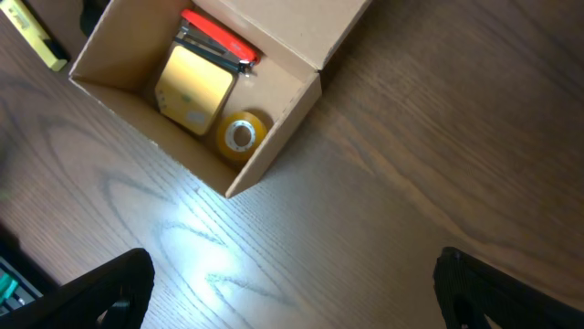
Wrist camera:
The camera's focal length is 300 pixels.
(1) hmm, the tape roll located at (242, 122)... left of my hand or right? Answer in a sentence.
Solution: Relative to my fingers, the tape roll located at (242, 122) is on my left.
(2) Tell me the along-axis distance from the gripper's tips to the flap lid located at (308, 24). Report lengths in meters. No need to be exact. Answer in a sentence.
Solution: The flap lid located at (308, 24) lies ahead of the gripper tips, along the gripper axis, by 0.19 m.
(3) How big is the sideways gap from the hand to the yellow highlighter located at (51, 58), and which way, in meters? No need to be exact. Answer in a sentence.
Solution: Centering the tool tip on the yellow highlighter located at (51, 58) calls for a sideways translation of 0.30 m left.
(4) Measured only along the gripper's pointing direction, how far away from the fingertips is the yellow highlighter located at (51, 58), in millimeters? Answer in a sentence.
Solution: The fingertips would draw level with the yellow highlighter located at (51, 58) after a forward move of 314 mm.
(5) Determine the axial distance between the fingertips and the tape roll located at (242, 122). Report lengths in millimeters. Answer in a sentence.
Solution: In the gripper's forward direction, the gap from the tips to the tape roll located at (242, 122) measures 250 mm.
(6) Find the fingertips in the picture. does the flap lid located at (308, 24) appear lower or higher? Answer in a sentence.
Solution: The flap lid located at (308, 24) is higher in the picture.
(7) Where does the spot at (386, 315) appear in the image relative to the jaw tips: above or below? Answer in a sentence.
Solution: In the image, the spot at (386, 315) is below the jaw tips.
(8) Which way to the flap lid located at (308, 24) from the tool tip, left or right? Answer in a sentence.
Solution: The lateral correction needed for the flap lid located at (308, 24) is to the right.
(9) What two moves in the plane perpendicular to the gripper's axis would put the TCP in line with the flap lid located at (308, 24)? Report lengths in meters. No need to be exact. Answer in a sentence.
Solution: The sideways and vertical offset from the gripper's axis to the flap lid located at (308, 24) is 0.01 m right and 0.07 m up.
